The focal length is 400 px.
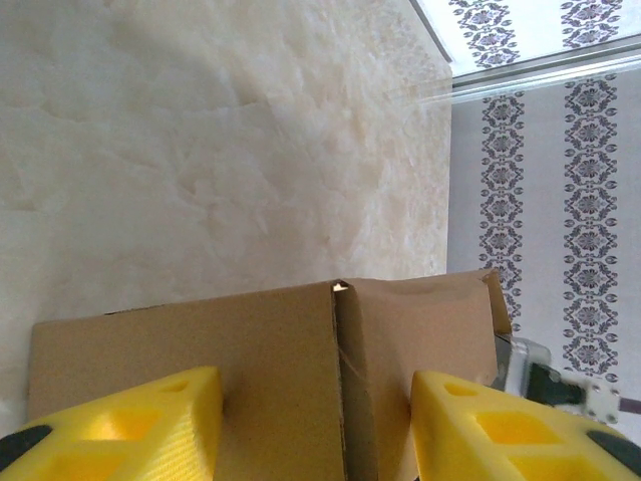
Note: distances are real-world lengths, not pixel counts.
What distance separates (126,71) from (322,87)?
0.190 m

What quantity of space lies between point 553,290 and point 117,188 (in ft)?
2.215

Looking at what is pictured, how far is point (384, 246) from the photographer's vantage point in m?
0.464

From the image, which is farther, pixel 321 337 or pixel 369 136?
pixel 369 136

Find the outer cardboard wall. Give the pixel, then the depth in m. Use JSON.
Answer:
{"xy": [270, 341], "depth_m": 0.088}

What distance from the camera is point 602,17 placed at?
0.579 metres

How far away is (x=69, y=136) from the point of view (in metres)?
0.177

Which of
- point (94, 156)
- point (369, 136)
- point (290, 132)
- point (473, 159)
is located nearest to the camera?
point (94, 156)

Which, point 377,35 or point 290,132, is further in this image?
point 377,35

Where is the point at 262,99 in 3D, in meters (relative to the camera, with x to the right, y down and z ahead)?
(-0.042, -0.102, 0.287)

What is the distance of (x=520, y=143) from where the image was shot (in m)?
0.711

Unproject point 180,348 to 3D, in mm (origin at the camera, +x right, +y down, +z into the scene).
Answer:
(-38, 29, 105)

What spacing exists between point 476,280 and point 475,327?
4.6cm

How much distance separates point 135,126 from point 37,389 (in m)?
0.131

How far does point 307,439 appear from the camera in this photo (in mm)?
79

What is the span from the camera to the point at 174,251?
0.736 ft

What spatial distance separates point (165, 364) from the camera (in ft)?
0.354

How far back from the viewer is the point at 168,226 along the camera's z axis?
0.724 feet
